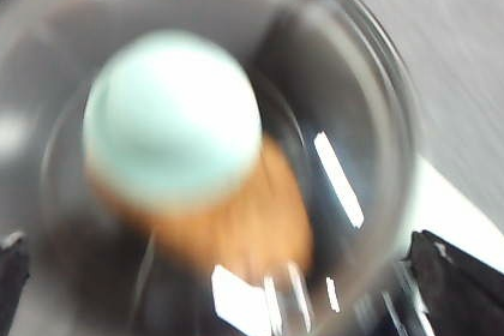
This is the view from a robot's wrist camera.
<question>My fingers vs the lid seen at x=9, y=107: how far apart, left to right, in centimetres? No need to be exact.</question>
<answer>I'd say 8 centimetres left.</answer>
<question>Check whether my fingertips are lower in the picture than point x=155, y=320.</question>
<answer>No.</answer>
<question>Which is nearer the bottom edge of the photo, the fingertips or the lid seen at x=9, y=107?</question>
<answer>The fingertips are closer to the bottom edge than the lid seen at x=9, y=107.</answer>
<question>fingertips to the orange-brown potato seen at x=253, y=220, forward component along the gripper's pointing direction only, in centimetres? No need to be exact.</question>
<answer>Around 5 centimetres to go.</answer>
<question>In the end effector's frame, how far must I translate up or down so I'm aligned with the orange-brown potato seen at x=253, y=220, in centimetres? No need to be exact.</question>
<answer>It's 2 centimetres down.</answer>
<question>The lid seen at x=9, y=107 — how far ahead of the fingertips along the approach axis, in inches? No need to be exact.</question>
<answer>Something like 3 inches.</answer>
